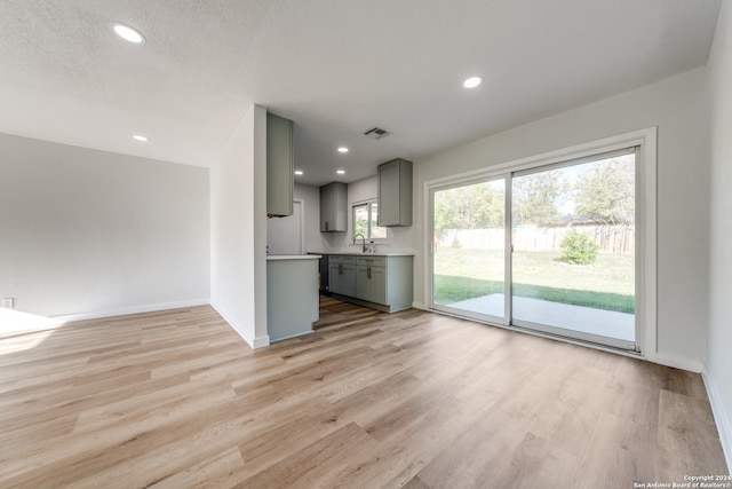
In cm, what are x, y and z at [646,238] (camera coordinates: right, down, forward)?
(250, -5, 234)

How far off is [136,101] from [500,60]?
3355 mm

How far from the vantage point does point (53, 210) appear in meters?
3.58

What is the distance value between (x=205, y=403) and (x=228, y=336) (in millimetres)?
1430

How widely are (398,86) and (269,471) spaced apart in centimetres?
284

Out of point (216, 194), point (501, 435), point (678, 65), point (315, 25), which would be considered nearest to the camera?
point (501, 435)

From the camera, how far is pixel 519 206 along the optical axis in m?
3.27

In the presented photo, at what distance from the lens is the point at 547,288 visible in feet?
10.1

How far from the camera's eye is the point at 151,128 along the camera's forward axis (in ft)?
10.6

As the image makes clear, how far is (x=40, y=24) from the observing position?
1.68 metres

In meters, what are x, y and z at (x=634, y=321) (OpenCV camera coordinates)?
(2.55, 0.73, 2.50)

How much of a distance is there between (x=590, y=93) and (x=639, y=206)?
1146 mm

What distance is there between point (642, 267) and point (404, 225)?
285 centimetres

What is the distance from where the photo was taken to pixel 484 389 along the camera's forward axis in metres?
1.92

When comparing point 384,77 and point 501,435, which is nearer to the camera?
point 501,435

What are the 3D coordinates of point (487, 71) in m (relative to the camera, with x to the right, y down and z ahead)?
(1.00, -1.42, 2.17)

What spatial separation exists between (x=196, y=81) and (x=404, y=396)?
306 centimetres

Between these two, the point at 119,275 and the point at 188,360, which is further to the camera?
the point at 119,275

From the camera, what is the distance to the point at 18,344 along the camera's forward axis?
2.81 metres

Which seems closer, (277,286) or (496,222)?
(277,286)

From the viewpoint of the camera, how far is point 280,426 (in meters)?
1.54

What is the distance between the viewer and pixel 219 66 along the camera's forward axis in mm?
2107

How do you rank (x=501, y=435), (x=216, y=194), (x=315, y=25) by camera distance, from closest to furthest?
1. (x=501, y=435)
2. (x=315, y=25)
3. (x=216, y=194)
